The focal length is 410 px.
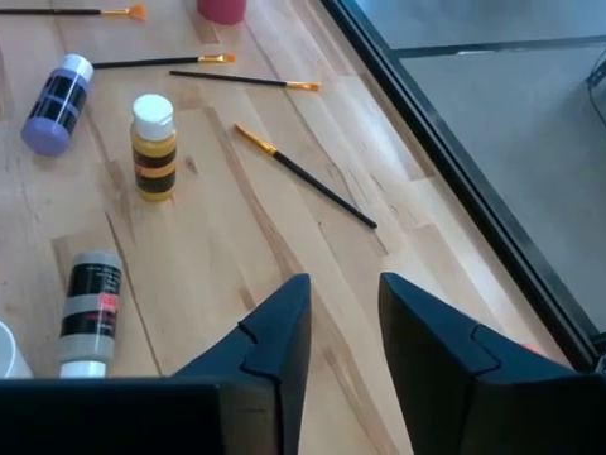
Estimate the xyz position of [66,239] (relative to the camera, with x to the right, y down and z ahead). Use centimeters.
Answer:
(-18.8, 0.9, 33.0)

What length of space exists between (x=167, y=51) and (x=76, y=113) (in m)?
0.145

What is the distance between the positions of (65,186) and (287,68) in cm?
28.6

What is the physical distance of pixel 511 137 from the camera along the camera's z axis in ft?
6.541

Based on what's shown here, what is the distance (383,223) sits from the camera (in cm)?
42.6

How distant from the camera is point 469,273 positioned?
1.391 ft

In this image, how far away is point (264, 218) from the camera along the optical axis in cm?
39.0

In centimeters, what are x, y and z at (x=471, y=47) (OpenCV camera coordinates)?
(97.0, -103.6, 231.6)

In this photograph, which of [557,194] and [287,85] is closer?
[287,85]

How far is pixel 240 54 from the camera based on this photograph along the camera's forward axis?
49.3cm

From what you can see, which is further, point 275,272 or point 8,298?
point 275,272

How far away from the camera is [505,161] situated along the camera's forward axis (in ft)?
6.198

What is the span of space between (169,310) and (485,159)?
1.828m

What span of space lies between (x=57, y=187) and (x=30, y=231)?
4.4 cm

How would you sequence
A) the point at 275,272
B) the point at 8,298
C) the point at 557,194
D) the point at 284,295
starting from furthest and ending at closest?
the point at 557,194 → the point at 275,272 → the point at 8,298 → the point at 284,295

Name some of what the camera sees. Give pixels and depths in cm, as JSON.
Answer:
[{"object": "dark-handled paintbrush", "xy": [306, 176], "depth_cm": 42.3}]

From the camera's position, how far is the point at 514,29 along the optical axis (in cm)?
256.1

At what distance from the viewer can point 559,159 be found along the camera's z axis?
2.011m
